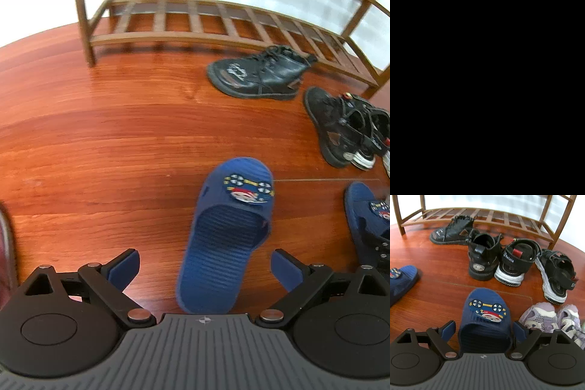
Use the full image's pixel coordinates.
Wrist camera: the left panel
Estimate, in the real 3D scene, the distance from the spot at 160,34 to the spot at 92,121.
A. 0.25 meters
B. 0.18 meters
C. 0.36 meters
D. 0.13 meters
B
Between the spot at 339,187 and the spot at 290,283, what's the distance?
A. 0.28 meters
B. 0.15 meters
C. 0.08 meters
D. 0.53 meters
A
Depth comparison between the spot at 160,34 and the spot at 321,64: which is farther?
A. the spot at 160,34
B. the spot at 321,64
B
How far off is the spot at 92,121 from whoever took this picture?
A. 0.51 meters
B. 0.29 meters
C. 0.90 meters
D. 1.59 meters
B
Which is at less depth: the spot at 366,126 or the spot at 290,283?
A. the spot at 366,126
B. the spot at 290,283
B
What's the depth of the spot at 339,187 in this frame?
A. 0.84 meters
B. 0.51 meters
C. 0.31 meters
C
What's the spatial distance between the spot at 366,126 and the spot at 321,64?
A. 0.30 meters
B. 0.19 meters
B
